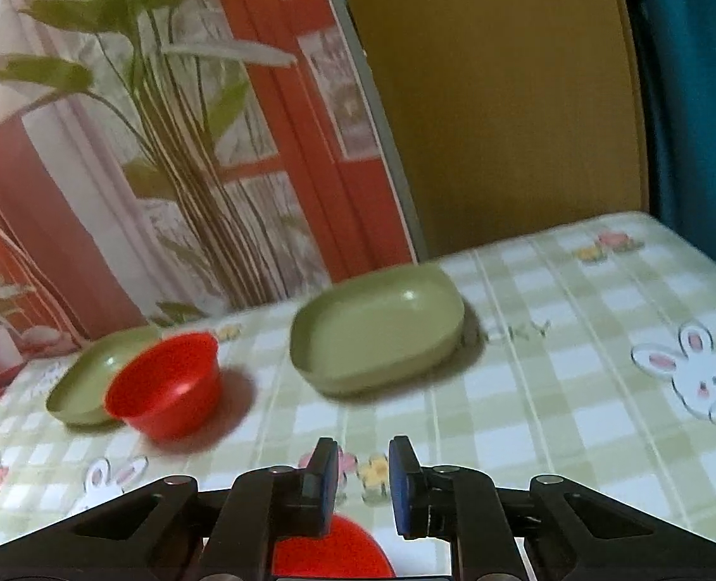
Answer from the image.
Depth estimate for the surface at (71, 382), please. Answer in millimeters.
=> 493 millimeters
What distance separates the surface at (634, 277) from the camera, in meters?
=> 0.380 meters
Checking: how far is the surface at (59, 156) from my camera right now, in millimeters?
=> 489 millimeters
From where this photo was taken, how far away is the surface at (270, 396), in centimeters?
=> 39.7 centimeters
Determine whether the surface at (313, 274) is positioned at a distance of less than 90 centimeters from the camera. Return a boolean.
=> true
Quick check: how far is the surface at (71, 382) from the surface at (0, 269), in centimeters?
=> 25.1 centimeters
